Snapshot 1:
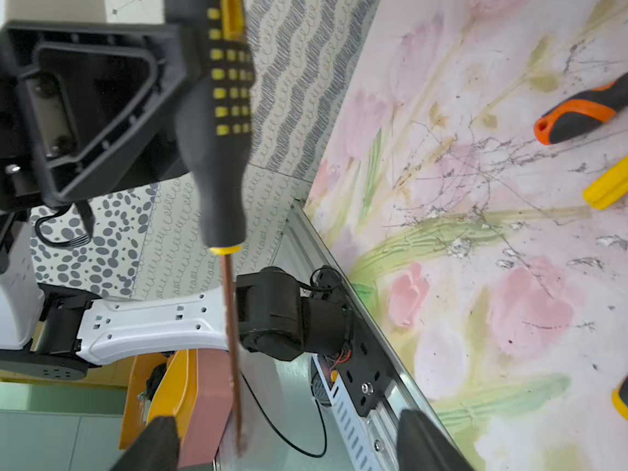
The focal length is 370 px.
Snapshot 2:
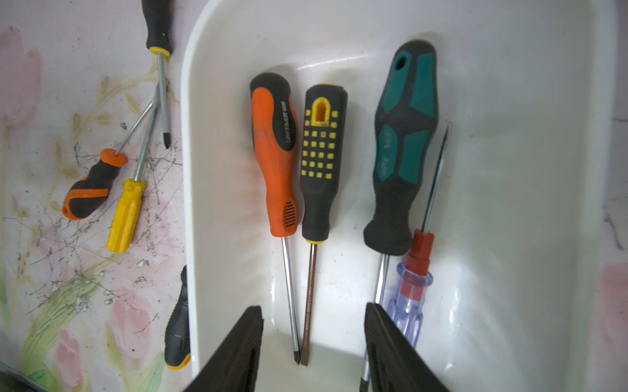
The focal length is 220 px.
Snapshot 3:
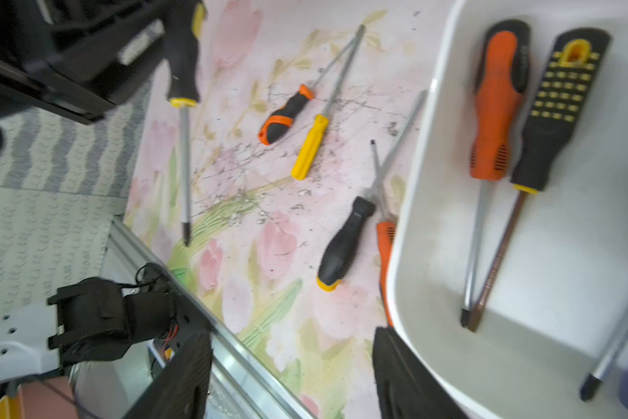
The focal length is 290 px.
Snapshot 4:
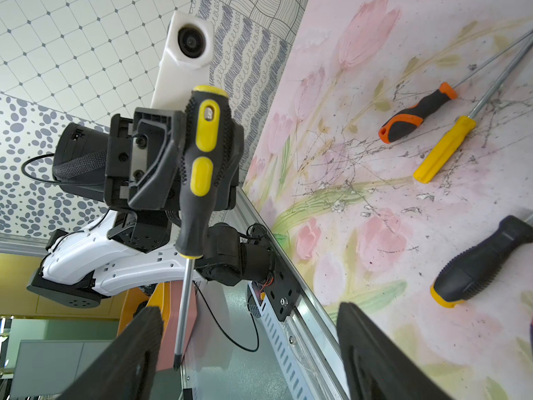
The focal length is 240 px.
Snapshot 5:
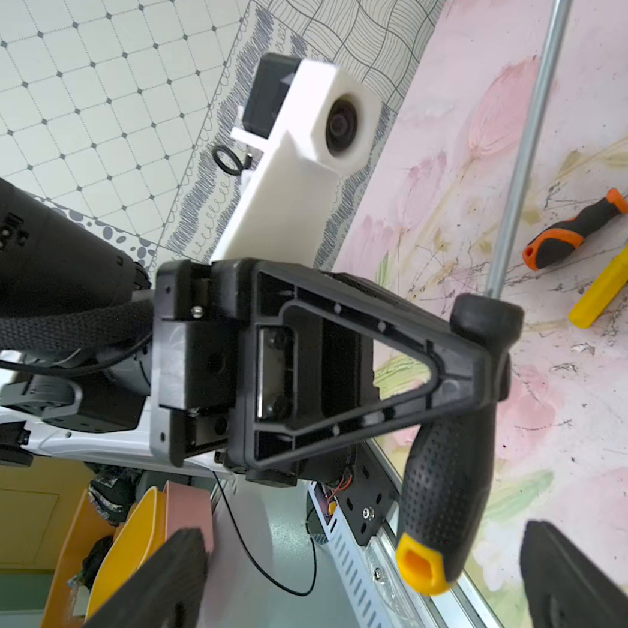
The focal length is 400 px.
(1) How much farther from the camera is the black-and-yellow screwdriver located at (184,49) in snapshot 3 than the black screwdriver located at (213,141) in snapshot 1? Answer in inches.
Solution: 1.1
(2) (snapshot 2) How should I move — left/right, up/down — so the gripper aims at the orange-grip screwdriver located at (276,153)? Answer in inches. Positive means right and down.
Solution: [-0.9, -1.8]
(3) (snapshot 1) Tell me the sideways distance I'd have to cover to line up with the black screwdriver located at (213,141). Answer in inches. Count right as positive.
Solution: -1.0
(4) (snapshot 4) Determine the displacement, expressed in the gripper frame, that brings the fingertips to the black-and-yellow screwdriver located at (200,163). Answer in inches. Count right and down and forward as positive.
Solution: [-0.9, -1.6, 1.8]
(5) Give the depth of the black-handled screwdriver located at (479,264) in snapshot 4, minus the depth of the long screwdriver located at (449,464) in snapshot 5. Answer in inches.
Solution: 2.9
